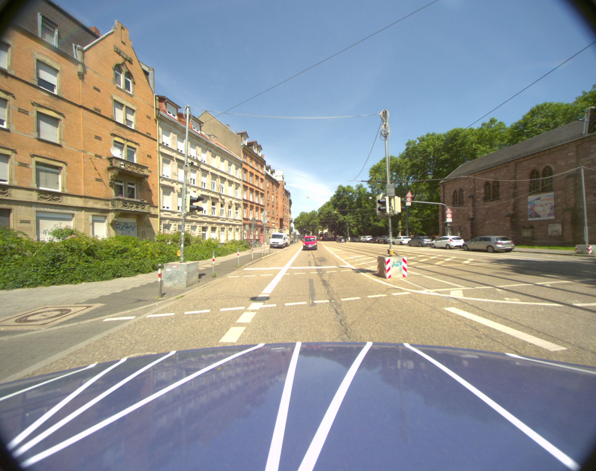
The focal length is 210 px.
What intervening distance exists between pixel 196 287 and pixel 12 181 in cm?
1601

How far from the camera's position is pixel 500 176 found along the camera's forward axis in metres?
24.5

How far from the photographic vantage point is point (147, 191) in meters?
20.6

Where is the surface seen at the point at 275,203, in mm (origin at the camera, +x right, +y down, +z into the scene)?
(-5764, -8287, 51007)

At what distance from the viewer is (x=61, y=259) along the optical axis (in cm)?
727

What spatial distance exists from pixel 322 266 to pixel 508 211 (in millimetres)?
25443

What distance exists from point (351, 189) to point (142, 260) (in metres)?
69.5

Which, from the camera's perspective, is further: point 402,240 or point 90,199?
point 402,240

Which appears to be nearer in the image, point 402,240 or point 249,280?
point 249,280

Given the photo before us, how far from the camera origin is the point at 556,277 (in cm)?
775

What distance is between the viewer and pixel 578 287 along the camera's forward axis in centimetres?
627

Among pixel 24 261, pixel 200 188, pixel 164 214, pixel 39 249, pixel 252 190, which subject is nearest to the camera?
pixel 24 261

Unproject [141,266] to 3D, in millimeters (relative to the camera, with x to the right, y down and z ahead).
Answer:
(-6863, 1263, 9124)

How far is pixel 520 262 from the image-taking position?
11969mm

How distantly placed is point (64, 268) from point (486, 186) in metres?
37.8

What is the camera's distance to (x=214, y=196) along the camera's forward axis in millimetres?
29623

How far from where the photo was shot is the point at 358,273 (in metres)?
9.16

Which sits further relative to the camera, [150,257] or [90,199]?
[90,199]

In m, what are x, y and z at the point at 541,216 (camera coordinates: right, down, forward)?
(24.20, -2.12, 20.88)

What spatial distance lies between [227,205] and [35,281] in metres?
26.7

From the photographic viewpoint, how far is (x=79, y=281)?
23.3ft

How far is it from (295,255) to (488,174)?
26138mm

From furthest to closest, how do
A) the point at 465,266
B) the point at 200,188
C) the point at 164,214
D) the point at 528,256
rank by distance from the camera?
the point at 200,188 > the point at 164,214 > the point at 528,256 > the point at 465,266
